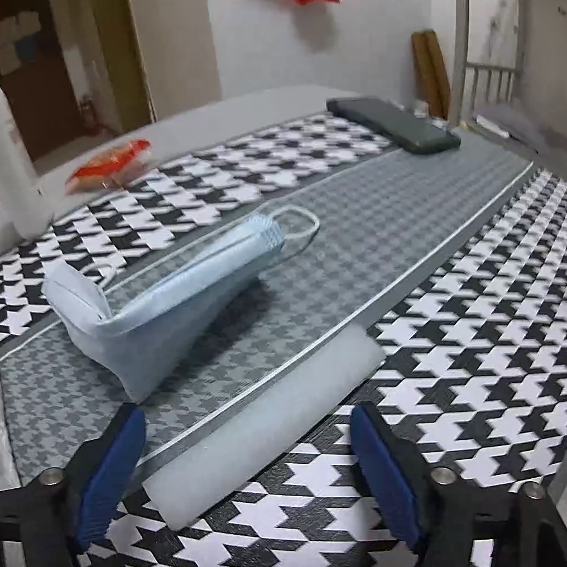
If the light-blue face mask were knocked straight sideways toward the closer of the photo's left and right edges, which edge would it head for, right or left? left
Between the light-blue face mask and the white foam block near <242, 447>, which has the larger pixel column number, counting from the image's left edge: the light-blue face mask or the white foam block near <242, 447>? the white foam block
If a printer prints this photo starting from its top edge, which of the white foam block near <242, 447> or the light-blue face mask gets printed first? the light-blue face mask
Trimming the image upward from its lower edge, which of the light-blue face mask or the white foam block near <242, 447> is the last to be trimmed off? the light-blue face mask
